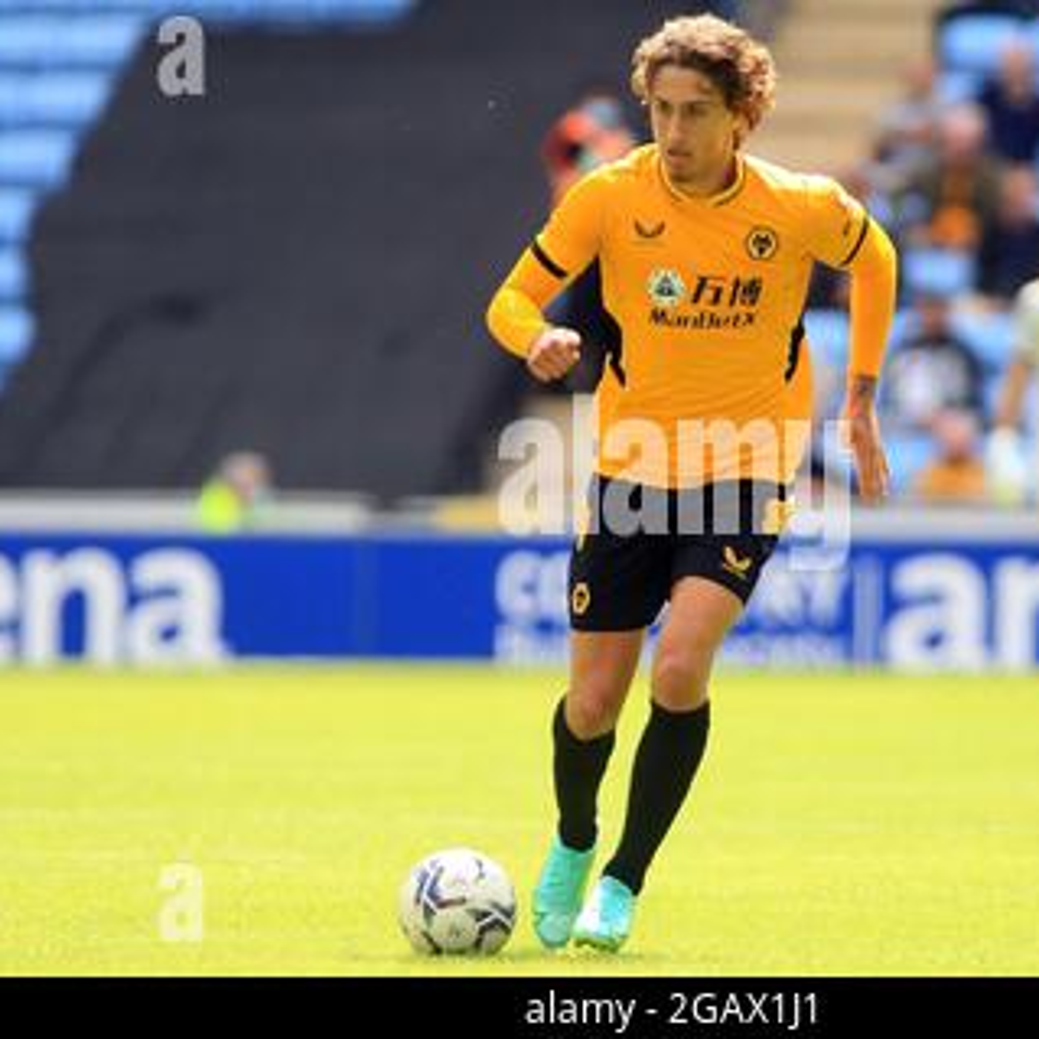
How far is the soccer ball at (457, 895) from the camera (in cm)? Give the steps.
Edge pixels: (398, 902), (516, 902)
Real span ≈ 28.4 cm
Span in pixels = 516 − 398 = 118 px
Focal length ≈ 3910 px
Distance = focal length × real span / span in pixels = 3910 × 28.4 / 118 = 941.1 cm
